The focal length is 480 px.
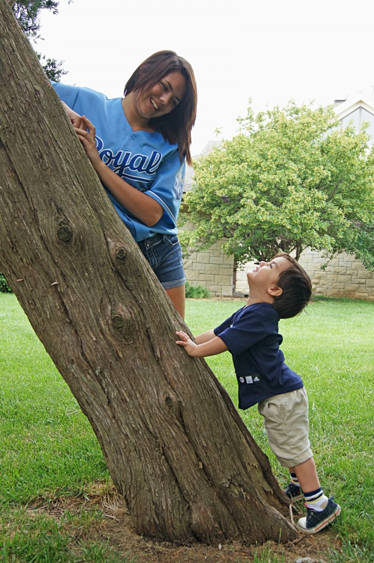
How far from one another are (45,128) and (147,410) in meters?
1.16

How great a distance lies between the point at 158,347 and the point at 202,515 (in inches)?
29.8

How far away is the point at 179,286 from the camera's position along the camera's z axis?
234cm

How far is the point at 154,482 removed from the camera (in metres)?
2.02

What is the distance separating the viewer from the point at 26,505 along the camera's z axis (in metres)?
2.41

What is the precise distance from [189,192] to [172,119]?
540 inches

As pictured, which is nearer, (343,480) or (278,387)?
(278,387)

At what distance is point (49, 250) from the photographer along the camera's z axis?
5.92 ft

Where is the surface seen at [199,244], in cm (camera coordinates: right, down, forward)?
(41, -122, 1603)

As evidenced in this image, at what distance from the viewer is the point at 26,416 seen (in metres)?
3.75

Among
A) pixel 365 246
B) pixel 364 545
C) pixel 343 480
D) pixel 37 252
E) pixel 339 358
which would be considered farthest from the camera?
pixel 365 246

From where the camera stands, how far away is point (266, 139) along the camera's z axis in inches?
587

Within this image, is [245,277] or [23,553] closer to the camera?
[23,553]

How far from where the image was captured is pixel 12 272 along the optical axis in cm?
185

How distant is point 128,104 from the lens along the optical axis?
212 cm

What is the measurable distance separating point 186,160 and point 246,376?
1038 millimetres

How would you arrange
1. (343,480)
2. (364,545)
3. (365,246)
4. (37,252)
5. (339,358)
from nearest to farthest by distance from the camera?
1. (37,252)
2. (364,545)
3. (343,480)
4. (339,358)
5. (365,246)

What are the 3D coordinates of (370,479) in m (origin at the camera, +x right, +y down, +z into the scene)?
(1.04, 1.12, 2.72)

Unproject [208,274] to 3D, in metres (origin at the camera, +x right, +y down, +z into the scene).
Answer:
(0.73, -0.25, 16.28)

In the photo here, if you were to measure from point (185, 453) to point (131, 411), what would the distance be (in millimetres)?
295

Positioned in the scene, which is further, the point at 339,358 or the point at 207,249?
the point at 207,249

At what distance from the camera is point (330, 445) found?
3.24m

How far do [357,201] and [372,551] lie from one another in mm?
13989
